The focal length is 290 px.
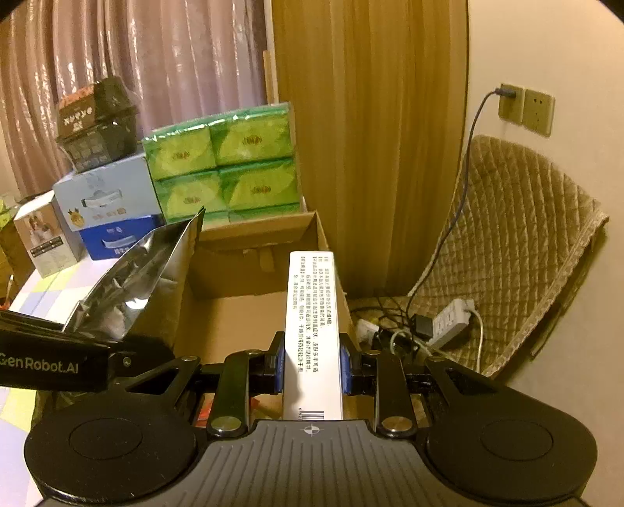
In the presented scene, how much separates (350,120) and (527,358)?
0.71m

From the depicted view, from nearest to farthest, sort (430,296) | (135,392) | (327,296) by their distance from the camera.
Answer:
(135,392) < (327,296) < (430,296)

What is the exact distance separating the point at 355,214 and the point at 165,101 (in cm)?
120.0

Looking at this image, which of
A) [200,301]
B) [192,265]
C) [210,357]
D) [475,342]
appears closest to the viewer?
[210,357]

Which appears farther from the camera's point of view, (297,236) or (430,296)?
(430,296)

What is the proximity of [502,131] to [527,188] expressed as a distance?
190 mm

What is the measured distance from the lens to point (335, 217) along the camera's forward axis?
2.602 ft

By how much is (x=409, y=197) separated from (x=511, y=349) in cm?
49.7

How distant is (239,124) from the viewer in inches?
16.29

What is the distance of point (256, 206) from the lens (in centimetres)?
49.8

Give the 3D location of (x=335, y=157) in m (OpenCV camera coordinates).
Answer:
(0.062, -0.280, 0.686)

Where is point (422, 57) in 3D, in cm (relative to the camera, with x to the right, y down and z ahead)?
(27.3, -52.2, 53.6)

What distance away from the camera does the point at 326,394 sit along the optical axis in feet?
0.34

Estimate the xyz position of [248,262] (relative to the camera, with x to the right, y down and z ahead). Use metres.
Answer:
(-0.088, -0.011, 0.409)

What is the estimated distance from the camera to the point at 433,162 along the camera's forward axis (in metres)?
0.72

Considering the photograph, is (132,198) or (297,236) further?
(132,198)

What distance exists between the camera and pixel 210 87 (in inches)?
46.14

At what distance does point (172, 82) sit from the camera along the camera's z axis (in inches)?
44.56

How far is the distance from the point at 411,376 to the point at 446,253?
2.460 feet

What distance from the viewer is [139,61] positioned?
3.237 feet

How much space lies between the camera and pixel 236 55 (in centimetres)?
106.7

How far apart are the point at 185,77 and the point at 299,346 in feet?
5.04

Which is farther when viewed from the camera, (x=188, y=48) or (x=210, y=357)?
(x=188, y=48)
